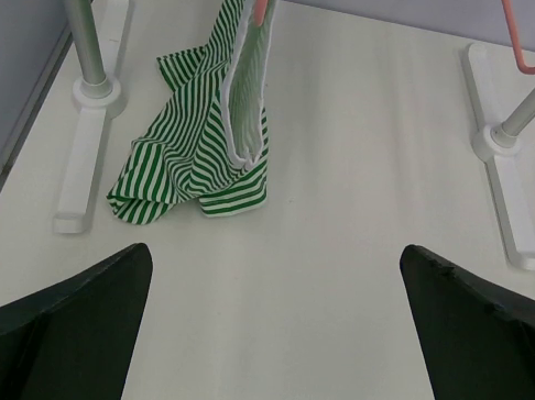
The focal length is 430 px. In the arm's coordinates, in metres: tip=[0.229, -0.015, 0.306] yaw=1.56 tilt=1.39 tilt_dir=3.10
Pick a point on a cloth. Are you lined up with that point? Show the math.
Cloth: pixel (204, 152)
Spot straight below the gripper: (233, 376)
Error right in the image ≈ -0.042 m
Error up in the image ≈ 0.142 m
Image right, in the arm's axes = (cos(yaw), sin(yaw)) = (cos(1.56), sin(1.56)) = (0.011, 1.000)
Image up, in the arm's axes = (-sin(yaw), cos(yaw)) = (-1.000, 0.011)
Move = error right × image right + error up × image up = -0.042 × (0.011, 1.000) + 0.142 × (-1.000, 0.011) = (-0.142, -0.040) m
New position = tip + move = (0.229, -0.015) + (-0.142, -0.040) = (0.087, -0.055) m
Distance to move = √((-0.142)² + (-0.040)²) = 0.148 m
Lined up (within 0.02 m)? 0.148 ≥ 0.02, so no
